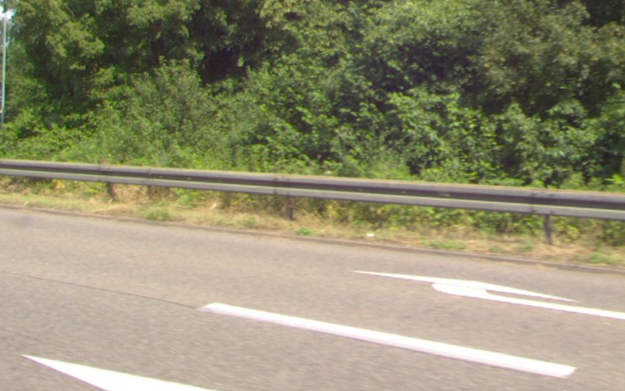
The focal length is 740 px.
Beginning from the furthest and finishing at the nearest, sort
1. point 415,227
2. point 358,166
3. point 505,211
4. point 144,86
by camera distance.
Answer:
point 144,86
point 358,166
point 415,227
point 505,211

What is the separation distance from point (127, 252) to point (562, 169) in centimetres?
685

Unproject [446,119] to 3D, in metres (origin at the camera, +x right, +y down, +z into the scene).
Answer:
(2.56, -1.38, 13.77)

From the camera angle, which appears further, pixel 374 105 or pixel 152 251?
pixel 374 105

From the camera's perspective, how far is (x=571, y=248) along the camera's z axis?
28.3 feet

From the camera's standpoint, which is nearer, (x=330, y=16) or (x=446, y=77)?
(x=446, y=77)

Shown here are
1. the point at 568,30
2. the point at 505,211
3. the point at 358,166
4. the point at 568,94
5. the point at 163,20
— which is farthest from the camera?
the point at 163,20

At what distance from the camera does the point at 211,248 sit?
9.60m

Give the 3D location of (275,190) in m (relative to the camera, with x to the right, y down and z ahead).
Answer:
(-0.53, -0.09, 11.18)

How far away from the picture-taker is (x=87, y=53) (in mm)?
26997

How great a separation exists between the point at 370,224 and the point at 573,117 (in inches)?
186

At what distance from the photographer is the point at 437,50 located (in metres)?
13.9

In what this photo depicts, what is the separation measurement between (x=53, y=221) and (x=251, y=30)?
18.3 metres

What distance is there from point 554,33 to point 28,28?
19.8 metres

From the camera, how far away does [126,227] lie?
1153cm

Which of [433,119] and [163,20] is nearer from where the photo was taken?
[433,119]

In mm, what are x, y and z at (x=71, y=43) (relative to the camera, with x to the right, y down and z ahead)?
(-8425, -5218, 26762)

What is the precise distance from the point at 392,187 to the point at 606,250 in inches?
114

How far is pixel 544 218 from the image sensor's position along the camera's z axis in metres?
9.52

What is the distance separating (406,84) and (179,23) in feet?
51.4

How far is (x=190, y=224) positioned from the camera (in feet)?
38.0

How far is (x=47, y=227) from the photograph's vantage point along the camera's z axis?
11588mm

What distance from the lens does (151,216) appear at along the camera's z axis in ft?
39.9
